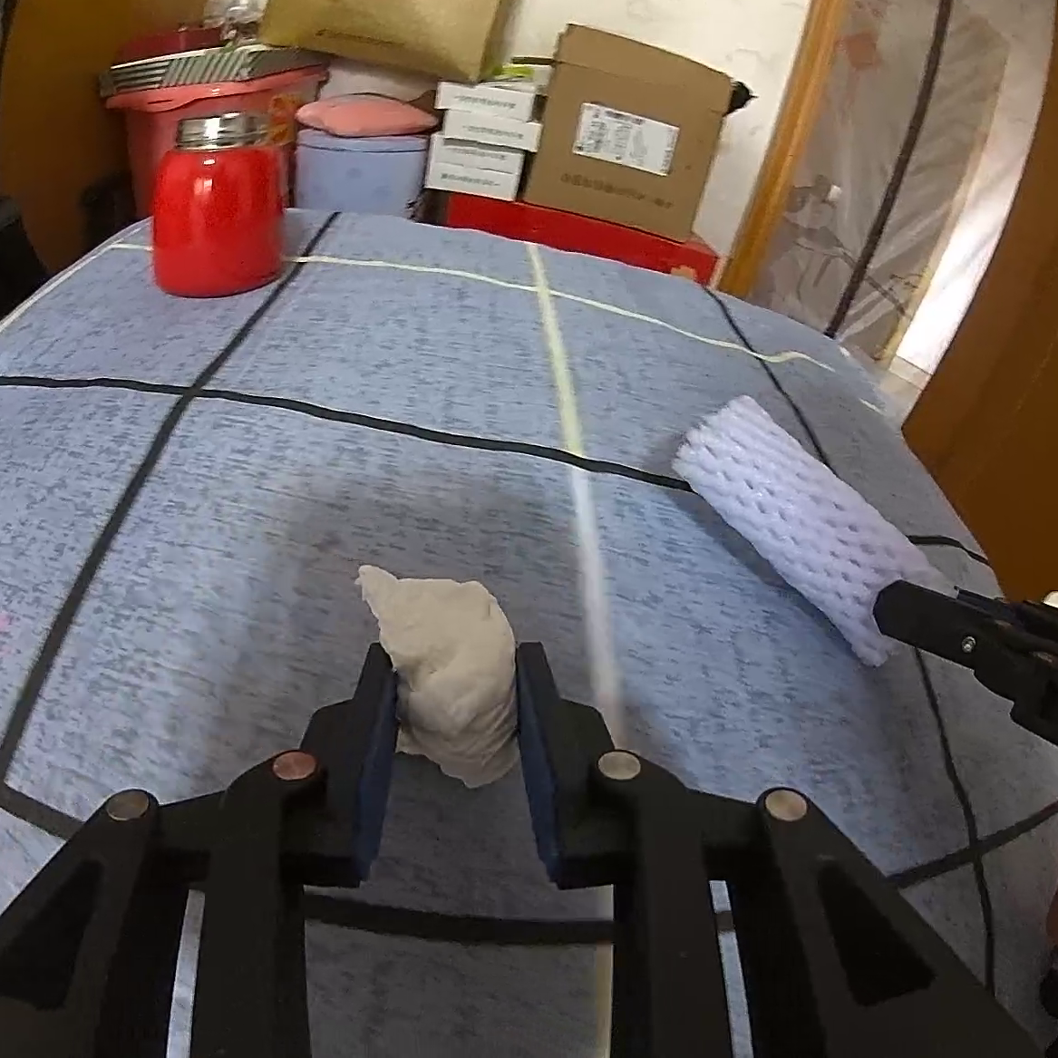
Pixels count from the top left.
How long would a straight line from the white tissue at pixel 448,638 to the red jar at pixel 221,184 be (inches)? Best guess: 10.4 in.
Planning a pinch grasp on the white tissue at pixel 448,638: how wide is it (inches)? The white tissue at pixel 448,638: about 0.9 in.
